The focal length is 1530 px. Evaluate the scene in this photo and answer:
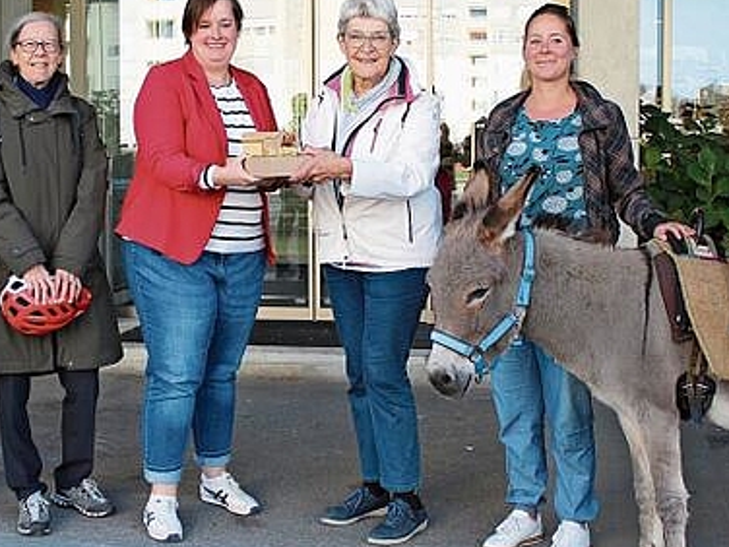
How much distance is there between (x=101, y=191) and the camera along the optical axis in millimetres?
5931

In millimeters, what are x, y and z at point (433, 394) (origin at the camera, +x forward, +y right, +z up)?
(9355, 421, -742)

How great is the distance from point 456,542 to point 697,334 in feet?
4.77

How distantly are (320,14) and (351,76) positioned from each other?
19.4ft

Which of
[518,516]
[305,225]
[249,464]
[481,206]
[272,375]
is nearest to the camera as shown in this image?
[481,206]

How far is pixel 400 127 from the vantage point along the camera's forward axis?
5.65 m

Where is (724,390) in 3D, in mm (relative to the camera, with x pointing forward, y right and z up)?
(5230, 1226, -400)

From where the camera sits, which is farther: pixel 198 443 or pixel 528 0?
pixel 528 0

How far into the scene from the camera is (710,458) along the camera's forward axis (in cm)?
759

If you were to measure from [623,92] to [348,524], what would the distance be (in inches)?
194

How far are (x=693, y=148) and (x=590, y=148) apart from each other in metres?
5.48

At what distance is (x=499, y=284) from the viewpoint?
4910 millimetres

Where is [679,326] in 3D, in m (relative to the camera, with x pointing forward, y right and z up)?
(5.09, 1.05, -0.18)

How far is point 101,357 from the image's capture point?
599 centimetres

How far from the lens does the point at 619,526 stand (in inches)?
244

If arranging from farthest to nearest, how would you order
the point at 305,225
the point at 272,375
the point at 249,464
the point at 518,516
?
the point at 305,225 → the point at 272,375 → the point at 249,464 → the point at 518,516

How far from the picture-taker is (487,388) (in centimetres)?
950

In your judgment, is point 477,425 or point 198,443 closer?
point 198,443

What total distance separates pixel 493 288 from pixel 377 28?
122cm

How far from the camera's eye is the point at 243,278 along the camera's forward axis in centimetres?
595

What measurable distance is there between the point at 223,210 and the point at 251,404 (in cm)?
340

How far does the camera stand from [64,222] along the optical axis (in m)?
5.87
